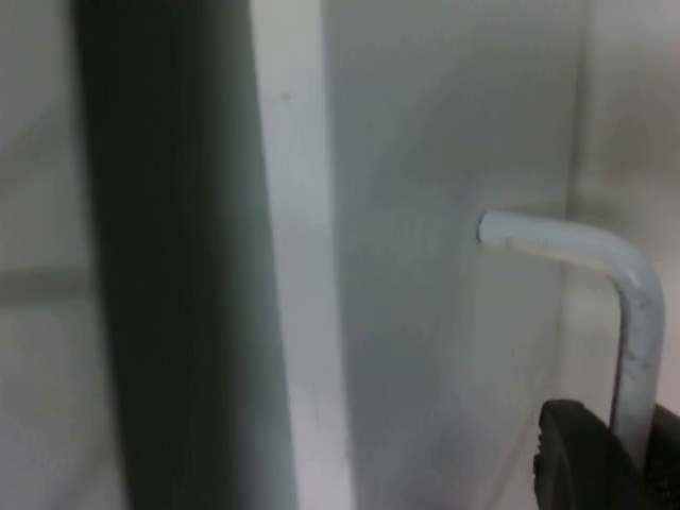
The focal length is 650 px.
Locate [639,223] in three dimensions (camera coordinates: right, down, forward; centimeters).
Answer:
(6.6, -1.0, 14.7)

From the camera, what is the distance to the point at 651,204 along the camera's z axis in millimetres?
144

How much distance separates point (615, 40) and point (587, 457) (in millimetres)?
90

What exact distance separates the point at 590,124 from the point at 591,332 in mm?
50

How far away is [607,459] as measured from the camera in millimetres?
93

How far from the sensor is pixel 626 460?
0.094 meters

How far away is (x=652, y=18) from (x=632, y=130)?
0.023 meters

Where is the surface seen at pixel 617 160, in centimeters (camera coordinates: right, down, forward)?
(6.1, -2.4, 14.6)

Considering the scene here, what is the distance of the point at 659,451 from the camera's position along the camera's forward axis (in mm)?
104

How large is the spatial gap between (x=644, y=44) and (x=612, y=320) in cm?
6.2

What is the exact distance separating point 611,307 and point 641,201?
0.026 metres

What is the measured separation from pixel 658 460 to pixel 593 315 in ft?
0.192

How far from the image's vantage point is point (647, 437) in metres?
0.106

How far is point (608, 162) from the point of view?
14.8cm

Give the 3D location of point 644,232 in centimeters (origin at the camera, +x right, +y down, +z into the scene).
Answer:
(6.7, -0.8, 14.7)

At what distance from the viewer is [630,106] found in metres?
0.141

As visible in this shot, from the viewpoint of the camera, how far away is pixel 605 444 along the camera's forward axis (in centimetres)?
9.8

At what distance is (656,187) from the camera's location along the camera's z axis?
143 mm
